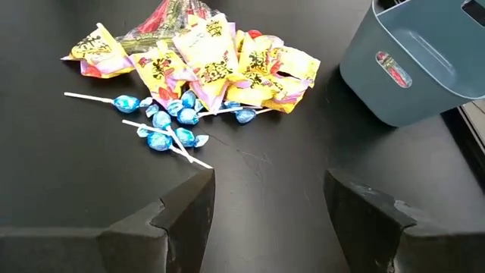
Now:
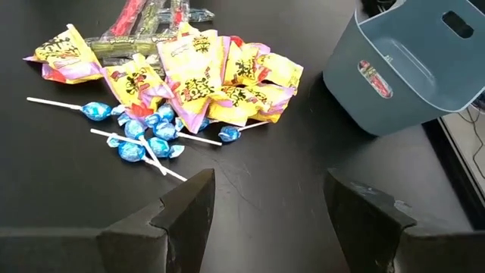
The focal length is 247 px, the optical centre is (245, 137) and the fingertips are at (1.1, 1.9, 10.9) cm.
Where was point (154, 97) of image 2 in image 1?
[178, 81]
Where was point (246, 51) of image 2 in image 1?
[260, 43]
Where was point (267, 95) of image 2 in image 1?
[284, 86]
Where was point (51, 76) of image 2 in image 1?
[89, 72]
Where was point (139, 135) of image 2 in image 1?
[166, 125]
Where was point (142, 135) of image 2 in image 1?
[169, 125]
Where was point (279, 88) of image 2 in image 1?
[296, 80]
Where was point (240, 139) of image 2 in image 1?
[259, 129]
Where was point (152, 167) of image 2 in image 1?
[179, 156]
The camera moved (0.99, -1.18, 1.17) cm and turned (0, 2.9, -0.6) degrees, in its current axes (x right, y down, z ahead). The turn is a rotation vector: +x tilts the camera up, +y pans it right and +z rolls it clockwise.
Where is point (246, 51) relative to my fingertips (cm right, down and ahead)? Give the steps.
Match in image 1: (260, 43)
Lens distortion: small
With the camera's turn undone = (260, 43) rotated by (0, -2.9, 0.6) degrees = (248, 43)
Shift in y = 43 - 51 = -8 px, too small to triangulate
Depth: about 33.6 cm
Right of the camera = (x - centre x) * depth / focal length = (246 - 245) * 33.6 / 247 = 0.1 cm
Down from the camera = (y - centre y) * depth / focal length = (51 - 137) * 33.6 / 247 = -11.7 cm
From the fingertips = (right, down, depth) - fingertips = (0.1, -11.7, 33.6) - (1.1, 1.9, 10.9) = (-1.0, -13.6, 22.7) cm
Between the fingers? no
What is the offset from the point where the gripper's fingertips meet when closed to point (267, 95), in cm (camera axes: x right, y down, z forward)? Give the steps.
Match in image 1: (284, 86)
Lens distortion: small
With the camera's turn undone = (284, 86) rotated by (0, -2.9, 0.6) degrees = (272, 87)
Shift in y = 87 - 95 = -8 px, too small to triangulate
Depth: about 32.5 cm
Right of the camera = (x - centre x) * depth / focal length = (267 - 245) * 32.5 / 247 = 2.9 cm
Down from the camera = (y - centre y) * depth / focal length = (95 - 137) * 32.5 / 247 = -5.5 cm
From the fingertips = (right, down, depth) - fingertips = (2.9, -5.5, 32.5) - (1.1, 1.9, 10.9) = (1.8, -7.4, 21.6) cm
Between the fingers? no
